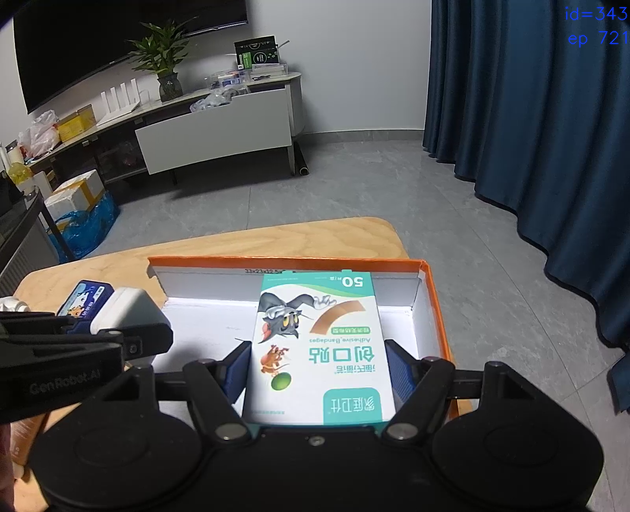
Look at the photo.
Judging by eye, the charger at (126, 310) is 0.13 m from the camera.
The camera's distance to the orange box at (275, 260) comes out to 0.21 m.
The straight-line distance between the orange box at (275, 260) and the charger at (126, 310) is 0.11 m.
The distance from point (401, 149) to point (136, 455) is 1.63 m.
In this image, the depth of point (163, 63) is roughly 0.85 m.
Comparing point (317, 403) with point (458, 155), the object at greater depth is point (458, 155).
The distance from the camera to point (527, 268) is 0.76 m.
